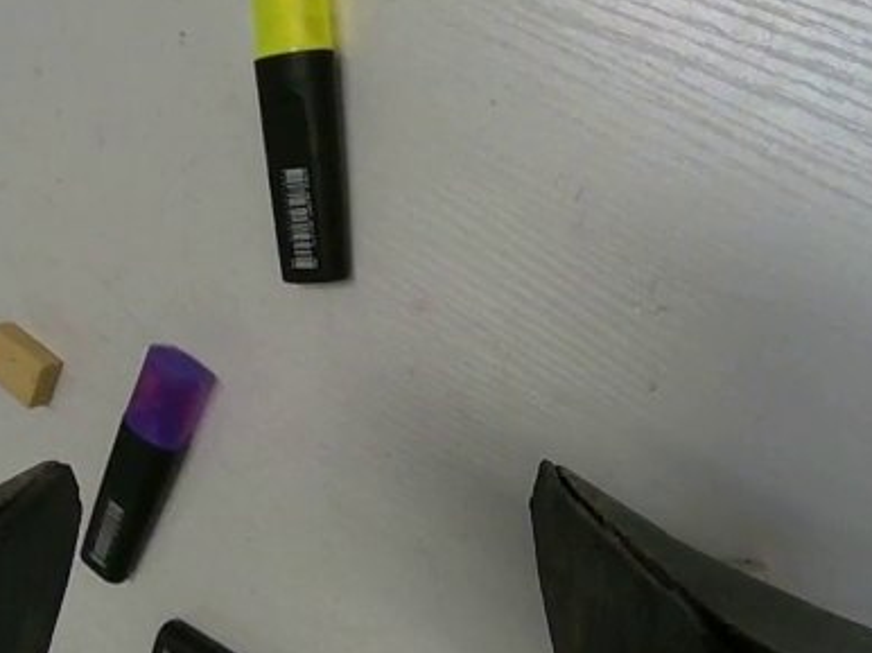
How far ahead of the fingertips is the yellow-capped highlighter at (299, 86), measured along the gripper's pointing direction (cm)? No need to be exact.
17 cm
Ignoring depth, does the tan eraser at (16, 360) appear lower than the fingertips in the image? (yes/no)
no
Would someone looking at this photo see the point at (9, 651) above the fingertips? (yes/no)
no
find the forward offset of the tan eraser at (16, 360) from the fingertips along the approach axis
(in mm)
154 mm
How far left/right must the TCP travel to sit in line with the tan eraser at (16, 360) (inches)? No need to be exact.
left: 5 in
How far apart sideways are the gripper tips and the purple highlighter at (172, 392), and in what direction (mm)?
left: 57 mm
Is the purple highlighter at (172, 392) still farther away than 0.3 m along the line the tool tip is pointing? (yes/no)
no
